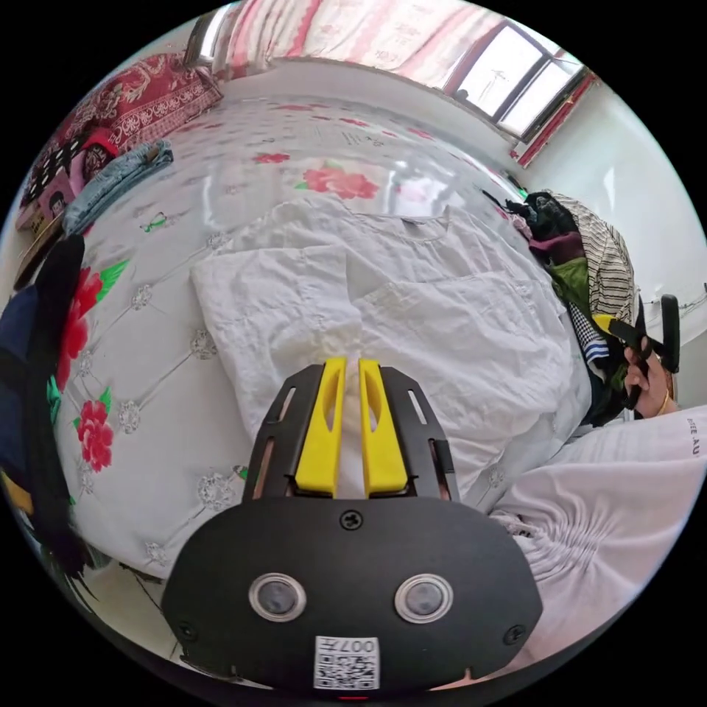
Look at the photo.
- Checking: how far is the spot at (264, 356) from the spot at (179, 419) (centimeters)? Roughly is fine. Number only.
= 12
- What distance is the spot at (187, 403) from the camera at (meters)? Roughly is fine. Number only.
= 0.18
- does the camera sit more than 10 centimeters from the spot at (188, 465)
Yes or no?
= yes
